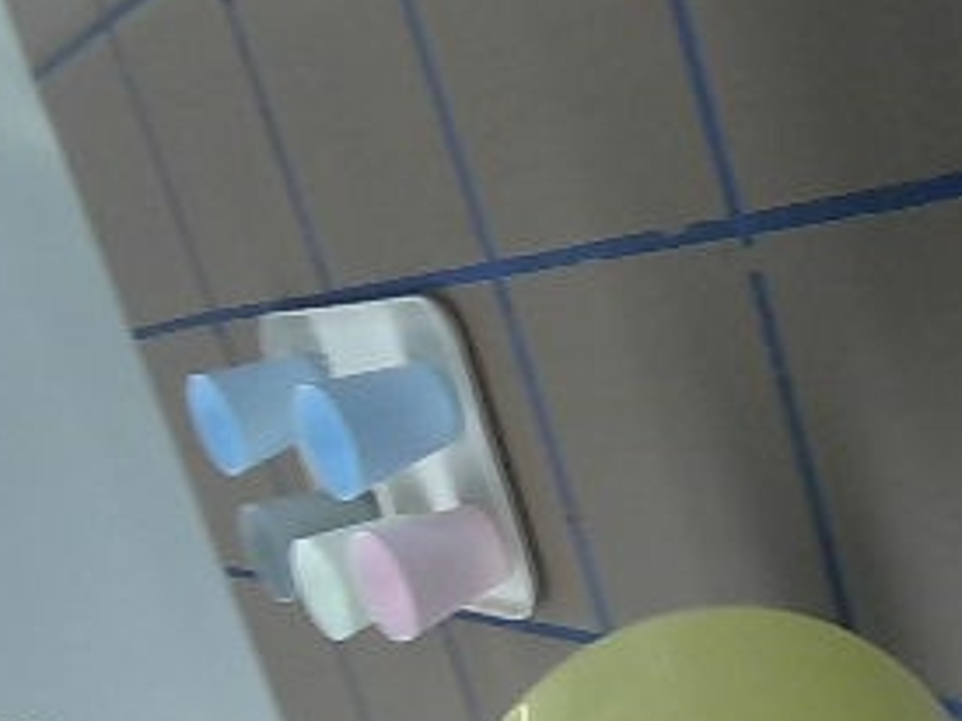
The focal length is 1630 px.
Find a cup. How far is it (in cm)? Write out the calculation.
Position in the image: (365, 425)
Opposite edges: (306, 452), (446, 381)
Size in pixels = √((446 − 306)² + (452 − 381)²) = 157 px
Physical size ≈ 10.0 cm
Depth = focal length × physical size ÷ size in pixels = 1630 × 10.0 ÷ 157 = 103.8 cm
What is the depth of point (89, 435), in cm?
167.2
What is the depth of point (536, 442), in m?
0.988
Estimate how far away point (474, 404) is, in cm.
102.4
